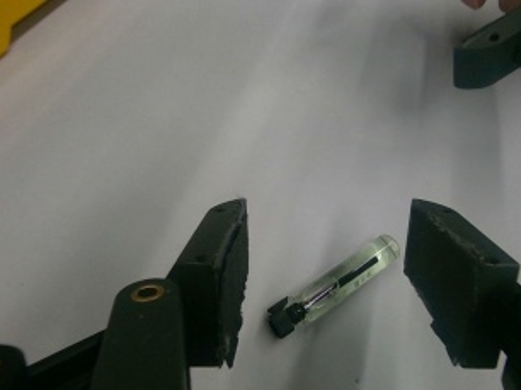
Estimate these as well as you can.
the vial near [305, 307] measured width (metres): 0.011
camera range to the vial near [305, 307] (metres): 0.116
